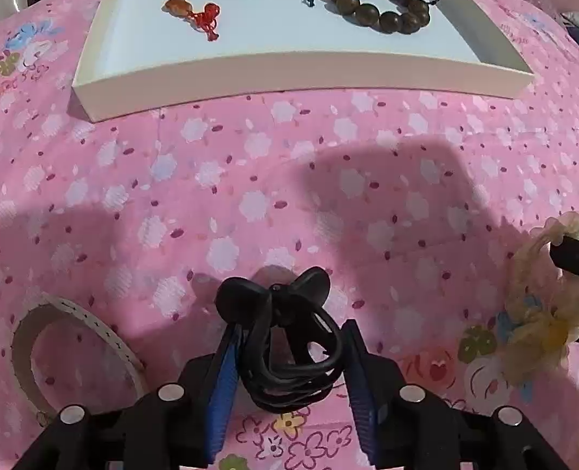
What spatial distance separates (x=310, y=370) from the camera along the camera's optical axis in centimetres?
9.7

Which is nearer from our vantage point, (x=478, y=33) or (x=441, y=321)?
(x=441, y=321)

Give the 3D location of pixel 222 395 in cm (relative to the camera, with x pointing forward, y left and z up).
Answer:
(8.0, 1.8, -4.2)

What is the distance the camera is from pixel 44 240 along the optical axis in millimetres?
145

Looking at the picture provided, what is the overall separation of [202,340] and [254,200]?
2.82 inches

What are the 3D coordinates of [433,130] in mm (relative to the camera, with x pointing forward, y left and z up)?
(197, -93, 69)

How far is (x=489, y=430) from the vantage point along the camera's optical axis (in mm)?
59

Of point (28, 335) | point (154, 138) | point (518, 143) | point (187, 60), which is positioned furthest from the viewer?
point (518, 143)

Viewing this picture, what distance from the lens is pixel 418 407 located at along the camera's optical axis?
66 mm

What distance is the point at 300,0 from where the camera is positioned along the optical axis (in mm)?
237

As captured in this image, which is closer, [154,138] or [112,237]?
[112,237]

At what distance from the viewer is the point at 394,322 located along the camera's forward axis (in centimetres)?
14.8

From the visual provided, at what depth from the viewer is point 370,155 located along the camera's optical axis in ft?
0.599

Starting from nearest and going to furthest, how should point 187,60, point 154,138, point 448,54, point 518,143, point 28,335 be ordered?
point 28,335, point 187,60, point 154,138, point 518,143, point 448,54

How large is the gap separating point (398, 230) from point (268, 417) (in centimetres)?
10.9

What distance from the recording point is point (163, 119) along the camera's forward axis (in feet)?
0.586

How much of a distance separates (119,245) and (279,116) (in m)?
0.113

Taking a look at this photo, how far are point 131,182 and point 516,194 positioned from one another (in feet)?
0.777

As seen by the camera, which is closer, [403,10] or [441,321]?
[441,321]

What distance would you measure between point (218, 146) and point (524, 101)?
0.860ft

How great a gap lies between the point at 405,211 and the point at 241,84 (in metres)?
0.117

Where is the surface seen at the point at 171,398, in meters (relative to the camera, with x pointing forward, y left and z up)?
(0.070, 0.028, -0.039)

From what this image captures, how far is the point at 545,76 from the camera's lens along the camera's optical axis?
0.245 meters
